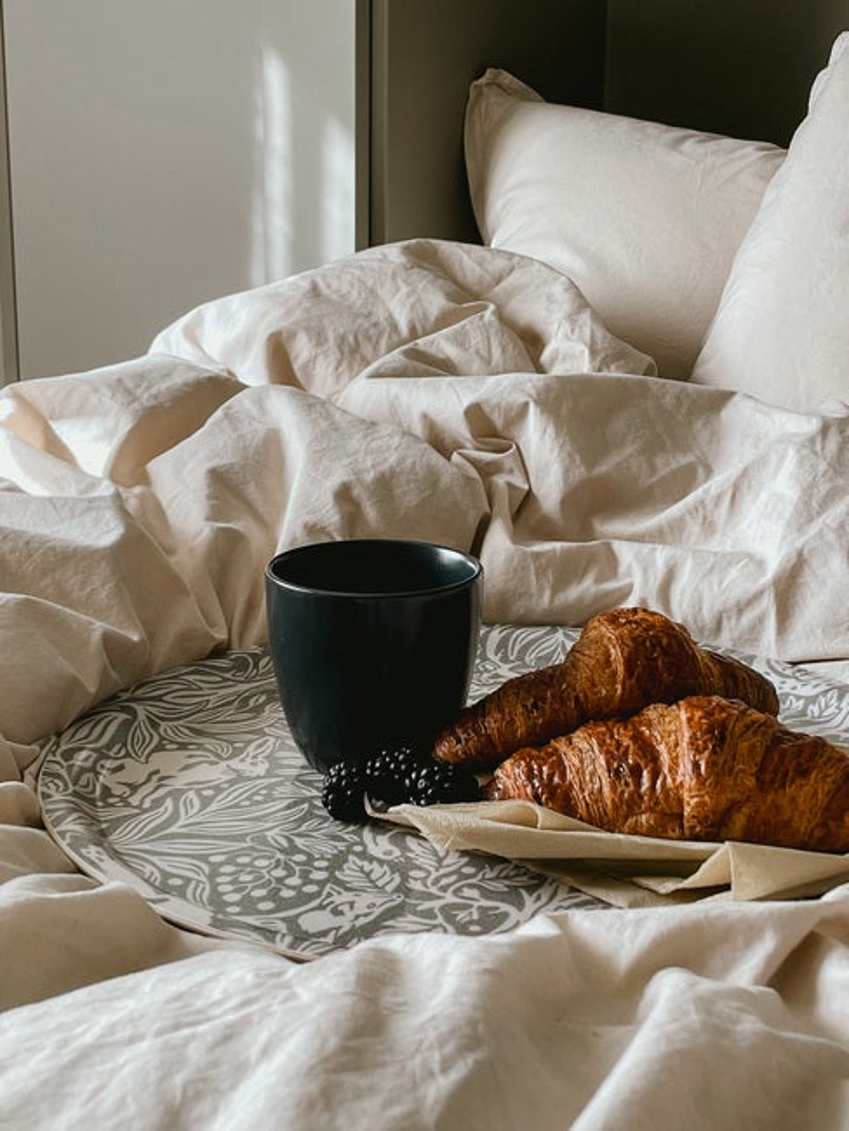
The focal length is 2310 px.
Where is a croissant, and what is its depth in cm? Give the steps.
Position in the image: (597, 686)
Opposite edges: (437, 738), (747, 665)
Span in pixels = sqrt((747 - 437)^2 + (738 - 665)^2) = 318 px
Physical span ≈ 13.4 cm
Depth = focal length * physical span / span in pixels = 2310 * 13.4 / 318 = 97.3 cm
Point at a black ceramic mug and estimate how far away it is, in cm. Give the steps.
Position in the image: (371, 642)
Opposite edges: (307, 759), (427, 543)
Span in pixels = sqrt((427 - 307)^2 + (759 - 543)^2) = 247 px
Physical span ≈ 10.3 cm
Depth = focal length * physical span / span in pixels = 2310 * 10.3 / 247 = 96.3 cm
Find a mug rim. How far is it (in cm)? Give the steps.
Position in the image: (376, 594)
Opposite edges: (265, 568), (482, 568)
Span in pixels = 482 - 265 = 217 px
Physical span ≈ 9.4 cm
Depth = focal length * physical span / span in pixels = 2310 * 9.4 / 217 = 100.1 cm
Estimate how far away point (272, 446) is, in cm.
129.7
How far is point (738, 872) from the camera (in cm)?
85.9
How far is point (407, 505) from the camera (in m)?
1.26
